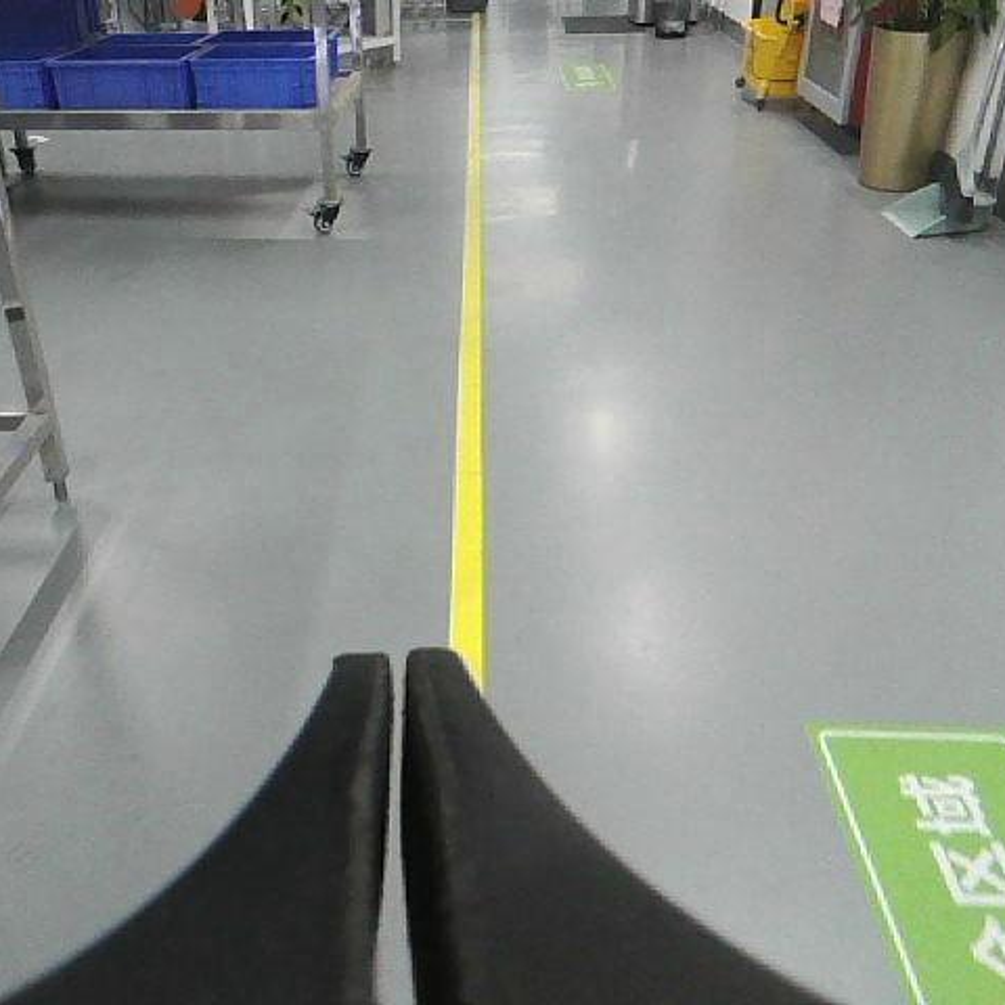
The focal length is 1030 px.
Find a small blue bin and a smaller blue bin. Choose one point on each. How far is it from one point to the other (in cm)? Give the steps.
Small blue bin: pixel (137, 74), depth ≈ 340.5 cm
Smaller blue bin: pixel (21, 78), depth ≈ 346.7 cm
Difference across the image ≈ 39.7 cm
Depth difference = 346.7 − 340.5 = 6.2 cm
Straight-line distance = √(difference across the image² + depth difference²) = √(39.7² + 6.2²) = 40.2 cm
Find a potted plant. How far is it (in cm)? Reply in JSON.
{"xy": [920, 36], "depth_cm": 344.5}
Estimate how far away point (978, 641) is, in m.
1.628
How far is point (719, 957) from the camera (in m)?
0.064
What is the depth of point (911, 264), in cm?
309.8
